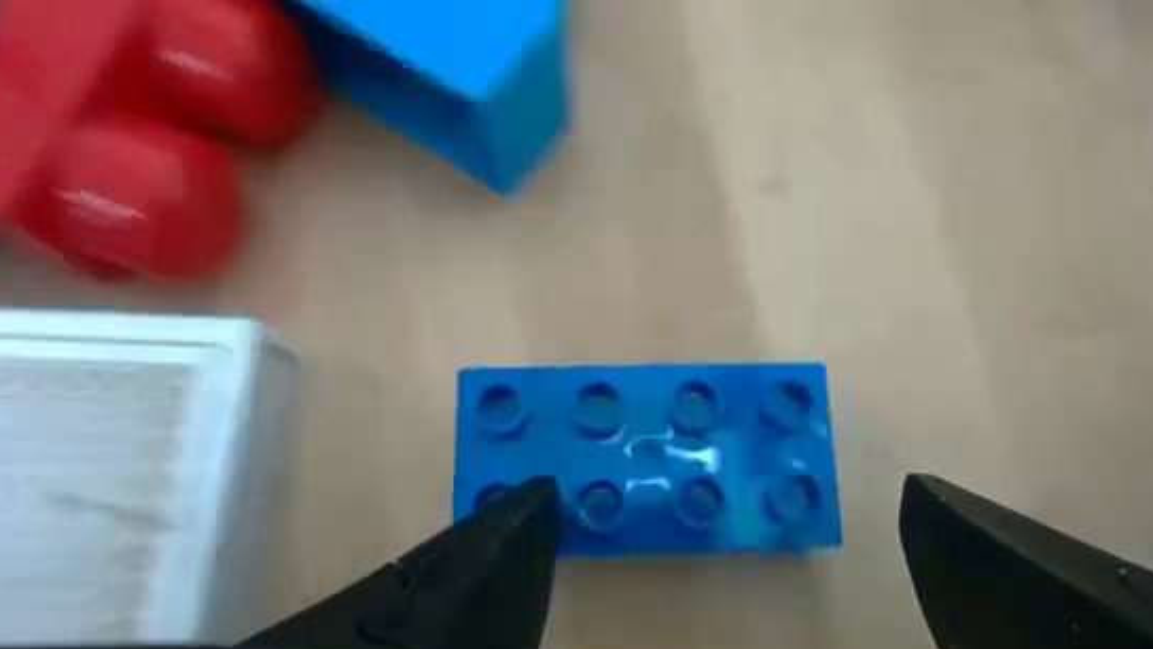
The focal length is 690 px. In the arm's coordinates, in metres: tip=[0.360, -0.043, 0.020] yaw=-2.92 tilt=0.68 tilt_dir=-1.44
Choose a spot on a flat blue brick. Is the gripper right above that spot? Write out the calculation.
Flat blue brick: pixel (647, 454)
Going straight down, the gripper lands at: (722, 507)
Error right in the picture ≈ -0.013 m
Error up in the picture ≈ 0.008 m
Picture right, in the arm's axes = (cos(yaw), sin(yaw)) = (cos(-2.92), sin(-2.92)) = (-0.976, -0.220)
Picture up, in the arm's axes = (-sin(yaw), cos(yaw)) = (0.220, -0.976)
Move = error right · picture right + error up · picture up = -0.013 · (-0.976, -0.220) + 0.008 · (0.220, -0.976) = (0.014, -0.005) m
Goal = tip + move = (0.360, -0.043) + (0.014, -0.005) = (0.374, -0.048) m
Distance to move = √(0.014² + (-0.005)²) = 0.015 m
Lined up (within 0.02 m)? 0.015 < 0.02, so yes
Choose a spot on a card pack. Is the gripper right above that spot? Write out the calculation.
Card pack: pixel (107, 488)
Going straight down, the gripper lands at: (722, 507)
Error right in the picture ≈ -0.096 m
Error up in the picture ≈ 0.001 m
Picture right, in the arm's axes = (cos(yaw), sin(yaw)) = (cos(-2.92), sin(-2.92)) = (-0.976, -0.220)
Picture up, in the arm's axes = (-sin(yaw), cos(yaw)) = (0.220, -0.976)
Move = error right · picture right + error up · picture up = -0.096 · (-0.976, -0.220) + 0.001 · (0.220, -0.976) = (0.094, 0.020) m
Goal = tip + move = (0.360, -0.043) + (0.094, 0.020) = (0.454, -0.023) m
Distance to move = √(0.094² + 0.020²) = 0.096 m
Lined up (within 0.02 m)? 0.096 ≥ 0.02, so no
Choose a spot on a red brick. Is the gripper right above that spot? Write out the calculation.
Red brick: pixel (128, 128)
Going straight down, the gripper lands at: (722, 507)
Error right in the picture ≈ -0.102 m
Error up in the picture ≈ 0.061 m
Picture right, in the arm's axes = (cos(yaw), sin(yaw)) = (cos(-2.92), sin(-2.92)) = (-0.976, -0.220)
Picture up, in the arm's axes = (-sin(yaw), cos(yaw)) = (0.220, -0.976)
Move = error right · picture right + error up · picture up = -0.102 · (-0.976, -0.220) + 0.061 · (0.220, -0.976) = (0.113, -0.037) m
Goal = tip + move = (0.360, -0.043) + (0.113, -0.037) = (0.473, -0.080) m
Distance to move = √(0.113² + (-0.037)²) = 0.119 m
Lined up (within 0.02 m)? 0.119 ≥ 0.02, so no
